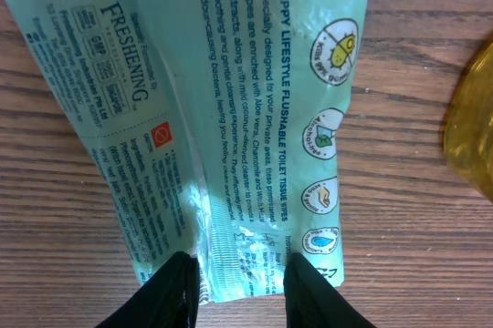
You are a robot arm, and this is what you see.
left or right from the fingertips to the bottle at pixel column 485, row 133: right
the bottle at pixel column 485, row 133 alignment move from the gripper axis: right 7.9 cm and up 4.1 cm
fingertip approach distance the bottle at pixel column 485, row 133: 1.6 cm
